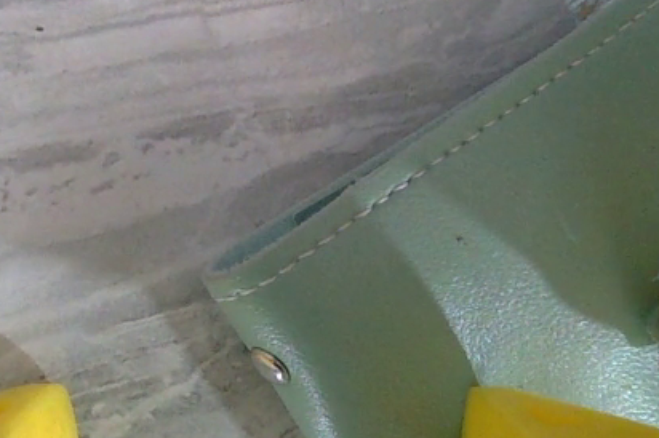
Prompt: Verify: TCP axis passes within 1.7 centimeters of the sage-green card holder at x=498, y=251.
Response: No

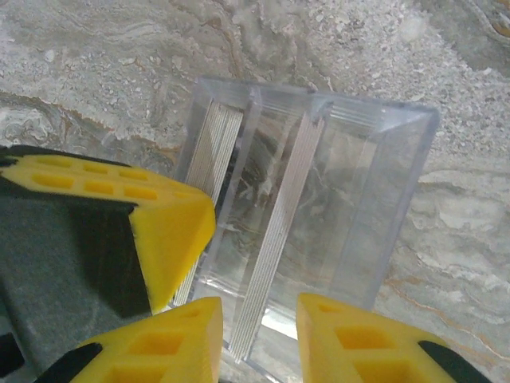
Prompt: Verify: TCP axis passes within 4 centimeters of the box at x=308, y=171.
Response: Yes

